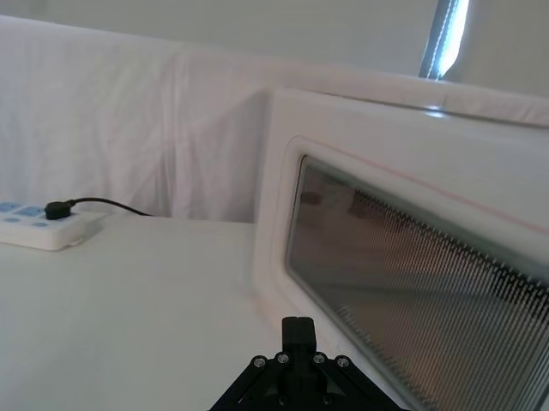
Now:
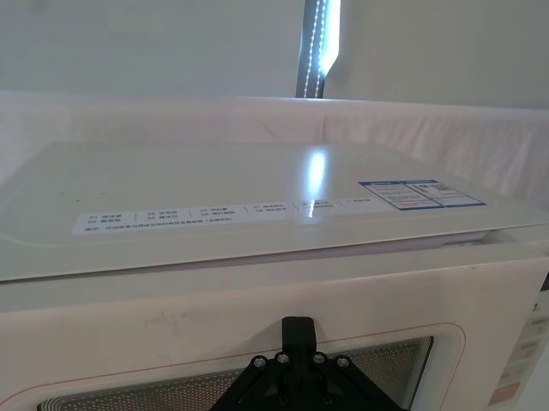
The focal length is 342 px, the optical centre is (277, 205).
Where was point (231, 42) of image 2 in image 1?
[373, 41]
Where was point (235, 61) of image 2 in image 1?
[373, 56]
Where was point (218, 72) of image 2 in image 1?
[359, 63]
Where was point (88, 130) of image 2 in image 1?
[290, 80]
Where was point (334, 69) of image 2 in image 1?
[452, 70]
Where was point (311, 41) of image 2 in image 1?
[437, 44]
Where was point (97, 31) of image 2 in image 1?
[284, 27]
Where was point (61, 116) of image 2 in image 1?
[277, 69]
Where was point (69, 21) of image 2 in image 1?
[269, 20]
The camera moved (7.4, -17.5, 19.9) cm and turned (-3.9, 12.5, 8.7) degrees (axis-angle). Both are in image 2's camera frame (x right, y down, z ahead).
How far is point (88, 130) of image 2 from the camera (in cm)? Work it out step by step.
Same point in image 1: (290, 80)
Lens distortion: small
With the camera's turn undone = (290, 80) rotated by (3.9, -12.5, -8.7) degrees = (192, 55)
Shift in x = 192 - 88 = 104 px
Pixels from centre = 192 - 277 = -85 px
Depth = (focal length * move right - pixels from centre * move ahead) / shift = (342 * 7.4 - (-85) * 19.9) / 104 = (2530.8 - (-1691.5)) / 104 = 4222.3 / 104 = 40.6 cm
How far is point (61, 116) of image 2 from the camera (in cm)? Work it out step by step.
Same point in image 1: (277, 69)
Lens distortion: small
With the camera's turn undone = (277, 69) rotated by (3.9, -12.5, -8.7) degrees = (176, 44)
Shift in x = 176 - 61 = 115 px
Pixels from centre = 176 - 277 = -101 px
Depth = (focal length * move right - pixels from centre * move ahead) / shift = (342 * 7.4 - (-101) * 19.9) / 115 = (2530.8 - (-2009.9)) / 115 = 4540.7 / 115 = 39.5 cm
